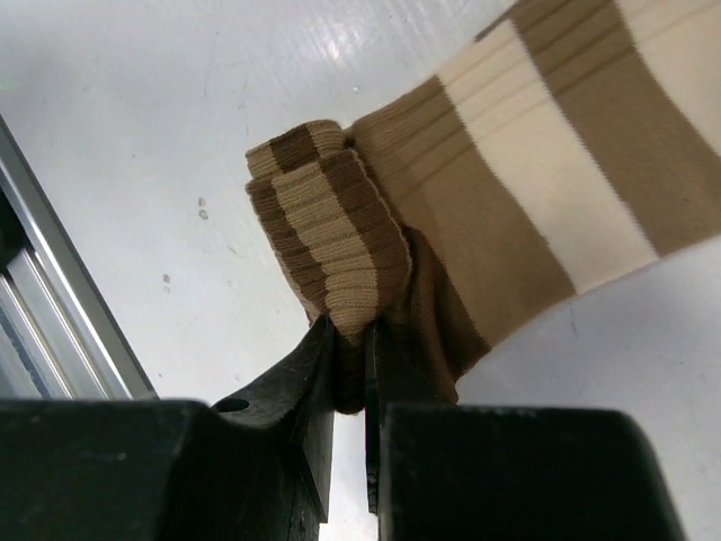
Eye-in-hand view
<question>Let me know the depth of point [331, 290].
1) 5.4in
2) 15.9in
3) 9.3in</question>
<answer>1</answer>
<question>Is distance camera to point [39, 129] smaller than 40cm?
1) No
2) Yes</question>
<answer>2</answer>
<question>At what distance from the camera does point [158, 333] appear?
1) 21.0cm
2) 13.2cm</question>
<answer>1</answer>
